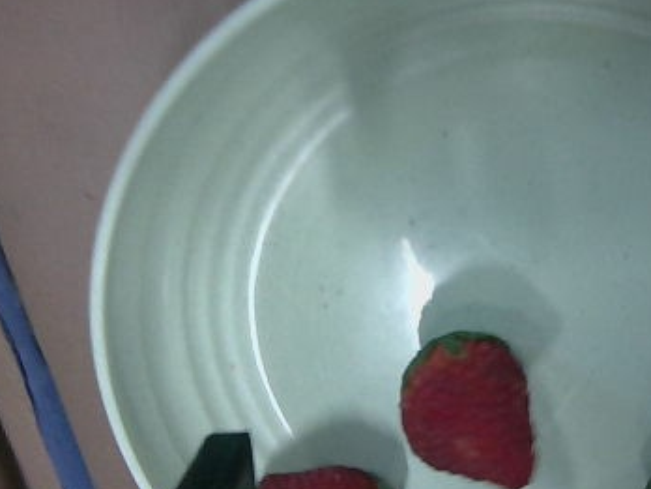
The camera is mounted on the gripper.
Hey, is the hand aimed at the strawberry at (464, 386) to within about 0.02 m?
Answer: Yes.
